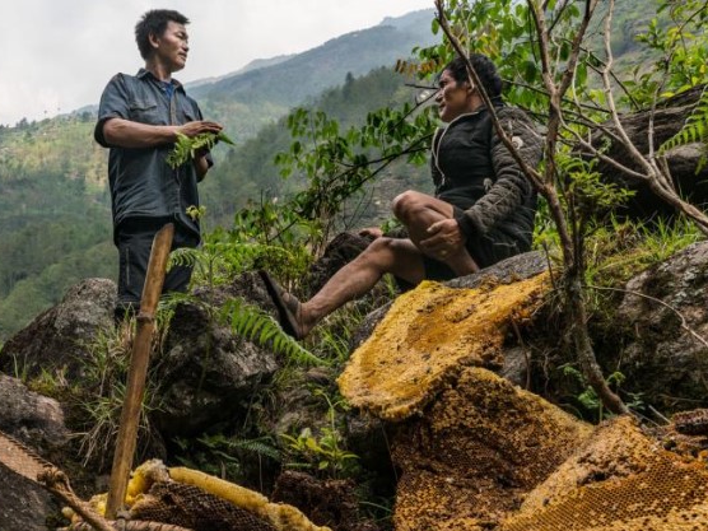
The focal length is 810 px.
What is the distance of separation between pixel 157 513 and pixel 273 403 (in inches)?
66.2

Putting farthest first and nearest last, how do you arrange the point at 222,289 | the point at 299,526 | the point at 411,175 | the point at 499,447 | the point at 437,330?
1. the point at 411,175
2. the point at 222,289
3. the point at 437,330
4. the point at 499,447
5. the point at 299,526

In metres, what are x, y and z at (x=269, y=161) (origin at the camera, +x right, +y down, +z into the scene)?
(-7.57, -9.36, 72.90)

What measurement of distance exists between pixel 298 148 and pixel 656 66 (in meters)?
2.64

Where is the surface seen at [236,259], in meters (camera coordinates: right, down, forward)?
(-0.50, -0.03, 3.48)

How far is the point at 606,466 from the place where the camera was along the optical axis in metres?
1.88

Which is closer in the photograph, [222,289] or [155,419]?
[155,419]

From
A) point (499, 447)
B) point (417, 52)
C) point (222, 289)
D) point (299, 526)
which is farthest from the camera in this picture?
point (417, 52)

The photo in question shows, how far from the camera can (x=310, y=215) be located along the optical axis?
242 inches

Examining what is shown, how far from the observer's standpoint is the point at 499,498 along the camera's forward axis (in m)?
2.22

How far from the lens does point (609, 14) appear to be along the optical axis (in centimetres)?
250

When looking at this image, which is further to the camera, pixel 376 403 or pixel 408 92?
pixel 408 92

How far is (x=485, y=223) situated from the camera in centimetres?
398

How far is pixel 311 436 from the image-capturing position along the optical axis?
10.3ft

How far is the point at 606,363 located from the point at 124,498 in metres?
1.80

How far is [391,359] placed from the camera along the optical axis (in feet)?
10.5

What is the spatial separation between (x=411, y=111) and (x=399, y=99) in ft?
189

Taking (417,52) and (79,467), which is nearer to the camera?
(79,467)

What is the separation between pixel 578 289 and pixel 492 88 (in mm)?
2455

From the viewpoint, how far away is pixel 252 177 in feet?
236

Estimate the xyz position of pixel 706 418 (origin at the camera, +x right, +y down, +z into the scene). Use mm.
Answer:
(840, 365, 1902)

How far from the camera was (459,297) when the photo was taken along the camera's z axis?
344cm

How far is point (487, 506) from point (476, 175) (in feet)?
8.44
